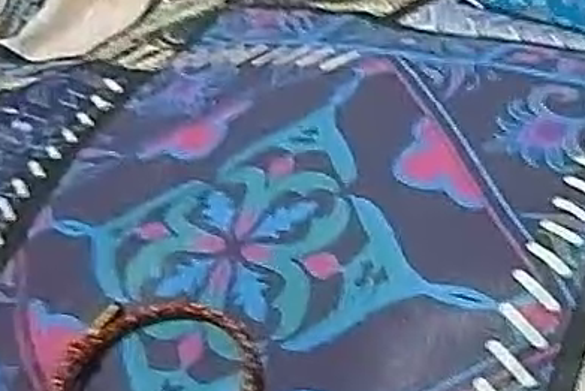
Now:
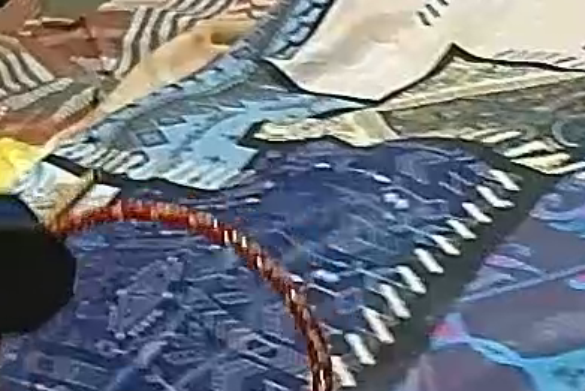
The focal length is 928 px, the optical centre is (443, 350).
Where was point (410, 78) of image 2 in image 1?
[119, 27]
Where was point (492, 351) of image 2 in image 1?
[70, 228]
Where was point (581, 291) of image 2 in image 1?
[147, 160]
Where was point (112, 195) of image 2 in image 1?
out of view
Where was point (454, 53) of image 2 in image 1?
out of view
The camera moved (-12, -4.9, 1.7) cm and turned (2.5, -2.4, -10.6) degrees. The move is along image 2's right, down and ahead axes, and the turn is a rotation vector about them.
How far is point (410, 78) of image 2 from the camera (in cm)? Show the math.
Same point in image 1: (119, 27)
Lens distortion: too large to triangulate
Estimated depth ≈ 52.2 cm
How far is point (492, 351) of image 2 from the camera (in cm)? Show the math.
Same point in image 1: (70, 228)
Lens distortion: too large to triangulate
Estimated depth ≈ 28.1 cm
